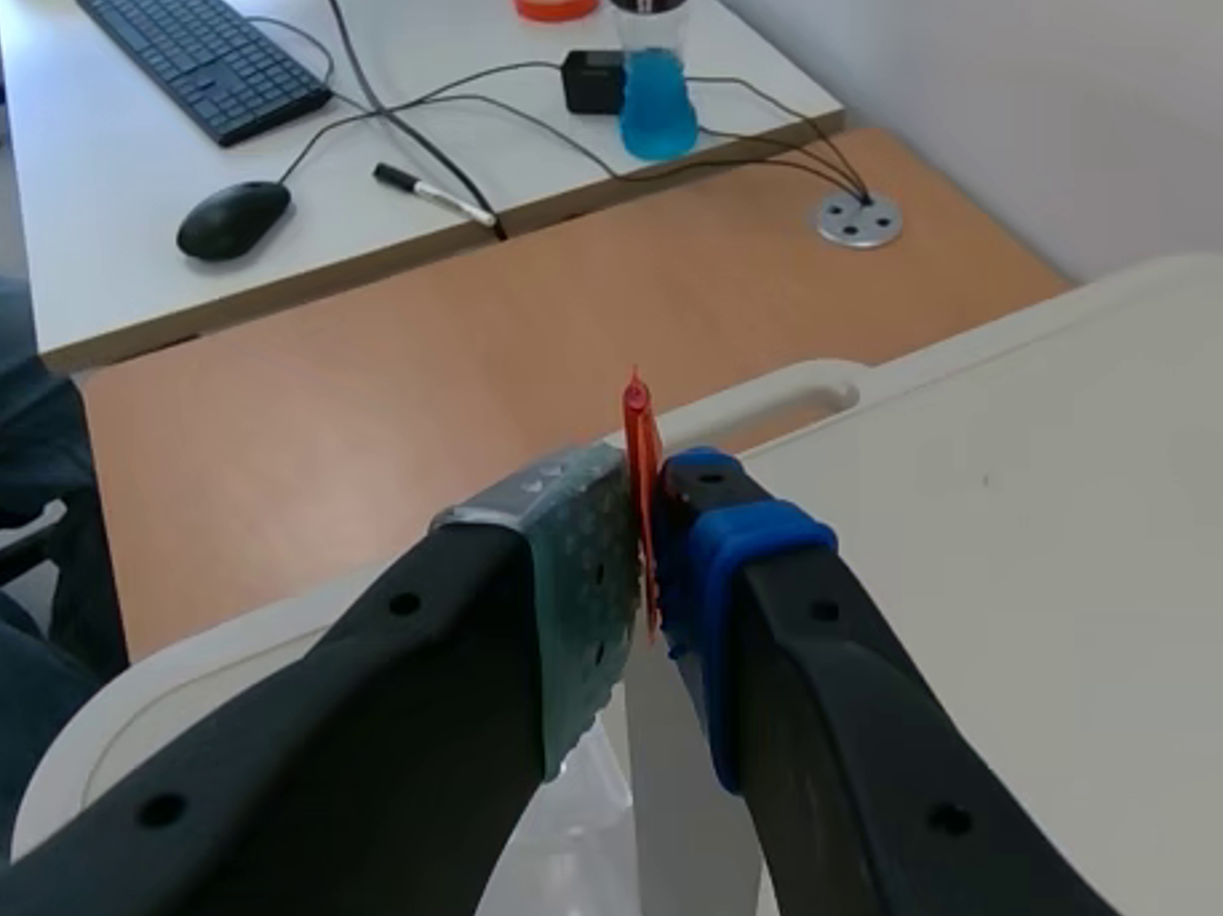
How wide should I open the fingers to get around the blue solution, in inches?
2.3 inches
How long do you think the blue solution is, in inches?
3.5 inches
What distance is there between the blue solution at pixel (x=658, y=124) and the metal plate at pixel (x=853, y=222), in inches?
7.6 inches
